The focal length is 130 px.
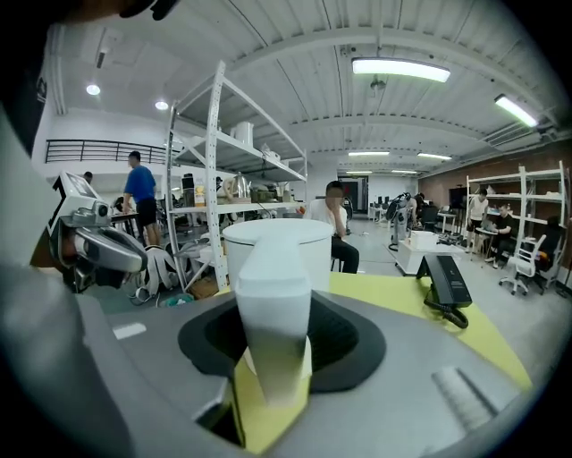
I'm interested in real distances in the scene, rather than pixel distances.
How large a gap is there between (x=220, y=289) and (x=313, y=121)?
11.258 ft

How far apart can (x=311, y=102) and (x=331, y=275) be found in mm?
2871

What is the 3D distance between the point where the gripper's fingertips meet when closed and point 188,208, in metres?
0.920

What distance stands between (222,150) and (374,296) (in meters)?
1.141

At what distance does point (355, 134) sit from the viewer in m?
3.040

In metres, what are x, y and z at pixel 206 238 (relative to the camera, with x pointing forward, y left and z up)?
(1.951, 1.224, -0.223)

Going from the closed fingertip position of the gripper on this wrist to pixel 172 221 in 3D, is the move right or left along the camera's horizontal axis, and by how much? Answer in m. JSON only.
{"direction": "left", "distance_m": 0.884}

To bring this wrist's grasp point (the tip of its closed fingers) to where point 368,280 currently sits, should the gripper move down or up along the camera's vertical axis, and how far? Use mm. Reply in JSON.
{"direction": "down", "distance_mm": 147}

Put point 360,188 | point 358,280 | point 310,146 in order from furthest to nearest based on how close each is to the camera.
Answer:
point 360,188
point 310,146
point 358,280

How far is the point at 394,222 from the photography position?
2.575m

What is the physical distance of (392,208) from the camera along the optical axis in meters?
2.548

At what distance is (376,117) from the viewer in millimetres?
2038

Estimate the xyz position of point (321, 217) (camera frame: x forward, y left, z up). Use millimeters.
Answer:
(1537, -431, 74)

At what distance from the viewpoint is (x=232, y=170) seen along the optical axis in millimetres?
1494

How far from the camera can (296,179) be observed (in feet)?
6.883

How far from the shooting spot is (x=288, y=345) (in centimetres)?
6.8

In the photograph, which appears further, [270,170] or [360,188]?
[360,188]

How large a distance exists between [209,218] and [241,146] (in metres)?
0.535

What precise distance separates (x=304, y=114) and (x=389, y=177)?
4080mm

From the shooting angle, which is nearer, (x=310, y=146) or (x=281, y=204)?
(x=281, y=204)

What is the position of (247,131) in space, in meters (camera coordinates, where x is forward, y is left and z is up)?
(0.963, 0.302, 0.763)

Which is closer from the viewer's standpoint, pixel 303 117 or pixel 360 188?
pixel 303 117

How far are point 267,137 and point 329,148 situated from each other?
347.1cm

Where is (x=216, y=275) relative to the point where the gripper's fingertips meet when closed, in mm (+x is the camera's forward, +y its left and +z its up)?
(596, 378, -238)

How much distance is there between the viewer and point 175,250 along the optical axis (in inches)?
36.56

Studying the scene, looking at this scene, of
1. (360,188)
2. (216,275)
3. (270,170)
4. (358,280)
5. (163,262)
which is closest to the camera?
(358,280)

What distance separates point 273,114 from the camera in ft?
7.660
